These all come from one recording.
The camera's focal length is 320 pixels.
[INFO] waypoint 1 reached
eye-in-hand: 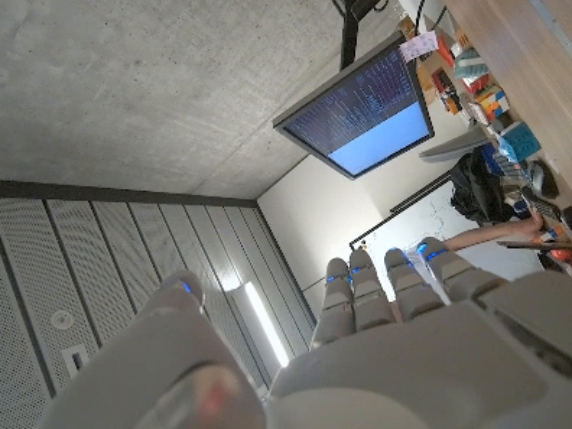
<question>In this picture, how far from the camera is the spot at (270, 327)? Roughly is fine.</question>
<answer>2.0 m</answer>
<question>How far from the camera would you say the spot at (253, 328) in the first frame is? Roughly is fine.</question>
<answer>2.0 m</answer>
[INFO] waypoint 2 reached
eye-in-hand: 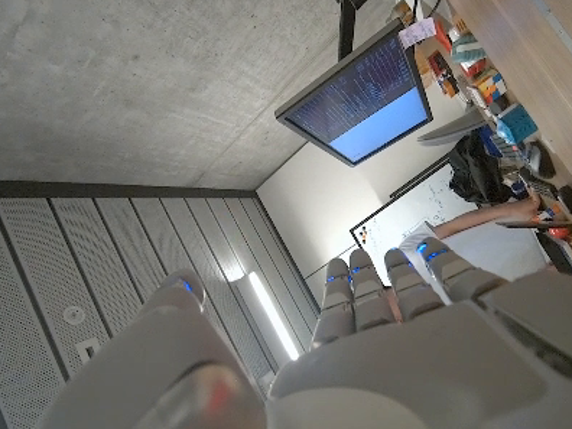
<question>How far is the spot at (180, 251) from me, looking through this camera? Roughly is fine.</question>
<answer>1.9 m</answer>
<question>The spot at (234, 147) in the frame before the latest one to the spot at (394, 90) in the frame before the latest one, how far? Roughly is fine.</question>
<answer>1.4 m</answer>
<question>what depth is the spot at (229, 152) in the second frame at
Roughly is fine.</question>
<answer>2.3 m</answer>
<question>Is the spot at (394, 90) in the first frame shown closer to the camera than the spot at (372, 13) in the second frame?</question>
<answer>Yes</answer>
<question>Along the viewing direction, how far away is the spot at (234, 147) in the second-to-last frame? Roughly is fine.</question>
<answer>2.1 m</answer>
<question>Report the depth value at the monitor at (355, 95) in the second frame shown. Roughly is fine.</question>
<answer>0.9 m</answer>
